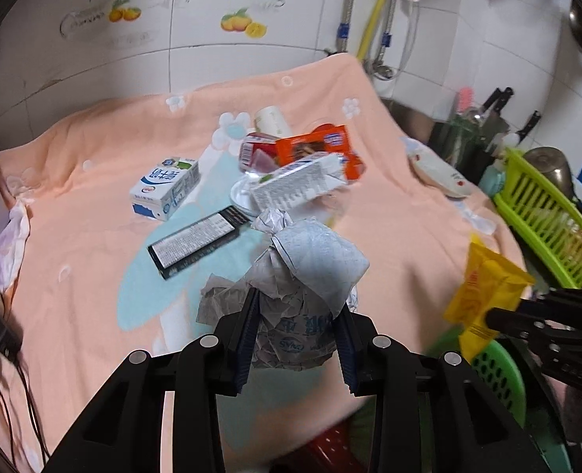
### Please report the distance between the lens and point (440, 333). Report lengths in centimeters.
About 23.8cm from the camera.

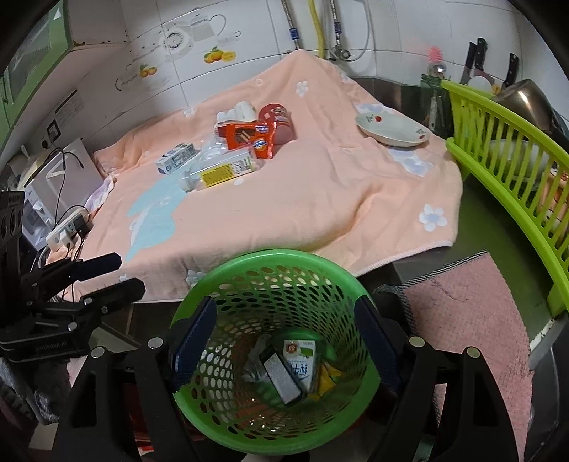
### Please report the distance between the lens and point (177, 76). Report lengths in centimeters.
About 48.6cm from the camera.

